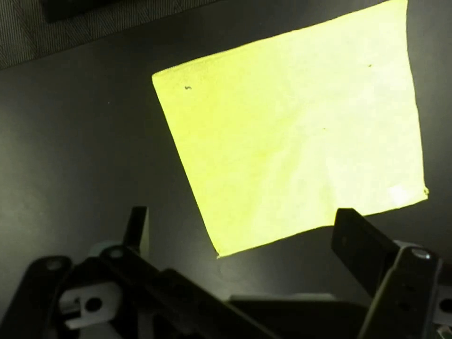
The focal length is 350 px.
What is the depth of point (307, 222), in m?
0.578
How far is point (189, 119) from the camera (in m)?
0.520
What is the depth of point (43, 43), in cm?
122.2
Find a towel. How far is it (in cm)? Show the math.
Location: (294, 127)
Edges: (184, 168), (415, 98)
Span in the image = sqrt((415 - 184)**2 + (168 - 98)**2) = 241 px
Actual span ~ 36.1 cm
Depth = focal length * actual span / span in the image = 350 * 36.1 / 241 = 52.4 cm
